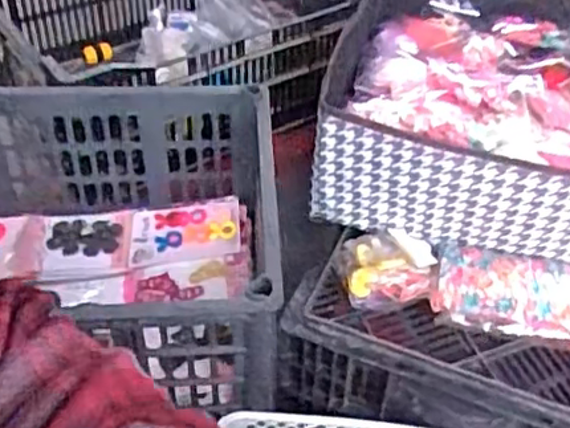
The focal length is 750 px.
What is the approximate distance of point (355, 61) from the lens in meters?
0.89

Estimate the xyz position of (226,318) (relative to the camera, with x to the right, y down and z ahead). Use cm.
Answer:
(-5.3, 9.5, 70.0)

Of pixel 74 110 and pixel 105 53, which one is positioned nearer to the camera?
pixel 74 110

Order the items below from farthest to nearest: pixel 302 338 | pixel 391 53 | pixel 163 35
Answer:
pixel 163 35 → pixel 391 53 → pixel 302 338

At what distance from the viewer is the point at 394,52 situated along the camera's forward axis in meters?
0.88

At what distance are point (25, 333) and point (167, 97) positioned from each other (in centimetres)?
66.1

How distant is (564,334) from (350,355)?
21.1 centimetres

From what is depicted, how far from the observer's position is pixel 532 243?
30.37 inches

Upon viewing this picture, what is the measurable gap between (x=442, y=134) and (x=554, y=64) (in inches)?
8.64

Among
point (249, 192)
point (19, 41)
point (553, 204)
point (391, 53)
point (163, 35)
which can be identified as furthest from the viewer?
point (163, 35)

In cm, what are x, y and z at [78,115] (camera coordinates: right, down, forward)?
(-25.8, -12.4, 96.3)

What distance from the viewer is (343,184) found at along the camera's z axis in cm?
81.1

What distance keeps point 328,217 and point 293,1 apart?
84.5cm

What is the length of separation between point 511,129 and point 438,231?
0.435ft

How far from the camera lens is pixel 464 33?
911 millimetres

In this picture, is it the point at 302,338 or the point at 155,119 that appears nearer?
the point at 302,338

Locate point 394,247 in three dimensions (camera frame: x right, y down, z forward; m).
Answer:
(0.119, 0.036, 0.815)

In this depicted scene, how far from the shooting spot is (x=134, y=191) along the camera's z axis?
3.497ft

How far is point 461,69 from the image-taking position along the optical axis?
81.2 cm

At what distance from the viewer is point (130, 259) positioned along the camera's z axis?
3.216 ft

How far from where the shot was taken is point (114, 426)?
0.26m

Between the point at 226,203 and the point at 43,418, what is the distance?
76.3 cm

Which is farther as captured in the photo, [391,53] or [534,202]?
[391,53]
